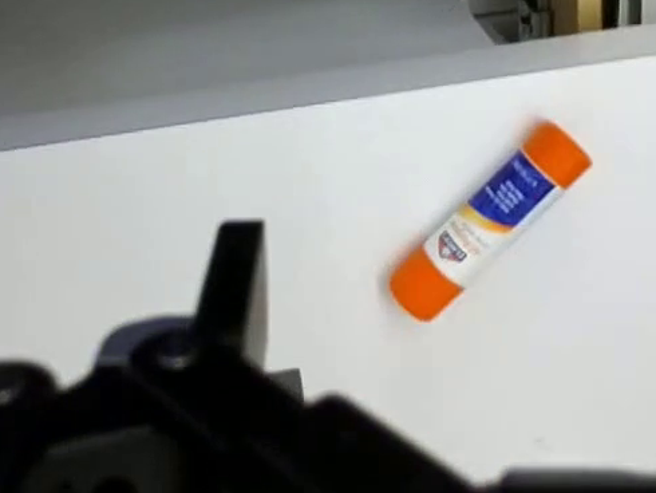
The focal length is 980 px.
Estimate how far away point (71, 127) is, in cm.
42.3
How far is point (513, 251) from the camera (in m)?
0.447
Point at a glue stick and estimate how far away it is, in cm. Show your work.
Position in the image: (541, 170)
Edges: (403, 307), (571, 138)
Apparent size = √((571 - 403)² + (307 - 138)²) = 238 px
True size ≈ 10.2 cm
Depth = focal length × true size / apparent size = 980 × 10.2 / 238 = 42.0 cm
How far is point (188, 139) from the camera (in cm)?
41.1
